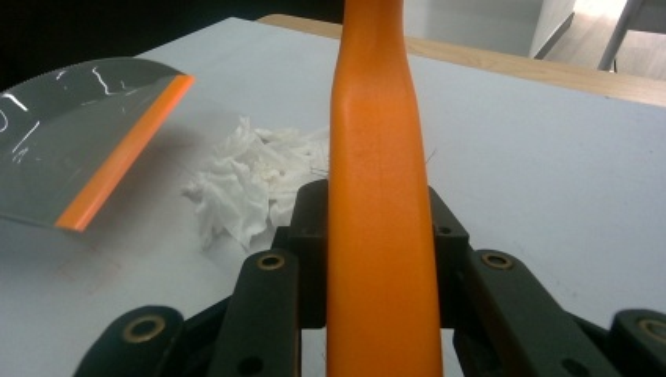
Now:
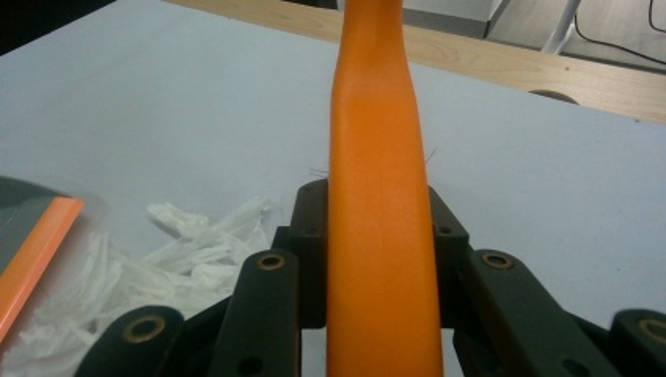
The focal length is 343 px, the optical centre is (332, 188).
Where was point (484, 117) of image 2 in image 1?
[492, 93]
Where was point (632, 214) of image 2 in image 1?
[590, 148]
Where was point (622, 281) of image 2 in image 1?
[574, 180]
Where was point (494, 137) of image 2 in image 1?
[497, 104]
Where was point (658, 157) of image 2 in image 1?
[618, 119]
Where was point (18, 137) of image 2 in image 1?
hidden
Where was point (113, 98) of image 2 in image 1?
[225, 76]
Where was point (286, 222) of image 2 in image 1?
hidden
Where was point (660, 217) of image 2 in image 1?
[610, 150]
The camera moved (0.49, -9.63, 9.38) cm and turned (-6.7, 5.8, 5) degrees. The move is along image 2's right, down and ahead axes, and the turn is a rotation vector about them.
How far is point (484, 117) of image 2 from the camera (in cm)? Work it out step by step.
Same point in image 1: (492, 93)
Lens distortion: small
With the camera's turn undone = (492, 93) rotated by (6.7, -5.8, -5) degrees = (447, 41)
Parallax in y = 41 − 117 = -76 px
Pixels from centre = 41 − 188 = -147 px
Depth = (focal length × move down − pixels from centre × move ahead) / parallax = (343 × (-9.63) − (-147) × 9.38) / (-76) = (-3303.09 − (-1378.86)) / (-76) = -1924.23 / (-76) = 25.3 cm
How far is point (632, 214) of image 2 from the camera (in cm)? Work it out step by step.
Same point in image 1: (590, 148)
Lens distortion: small
With the camera's turn undone = (590, 148) rotated by (6.7, -5.8, -5) degrees = (539, 91)
Parallax in y = 91 − 214 = -123 px
Pixels from centre = 91 − 188 = -97 px
Depth = (focal length × move down − pixels from centre × move ahead) / parallax = (343 × (-9.63) − (-97) × 9.38) / (-123) = (-3303.09 − (-909.86)) / (-123) = -2393.23 / (-123) = 19.5 cm
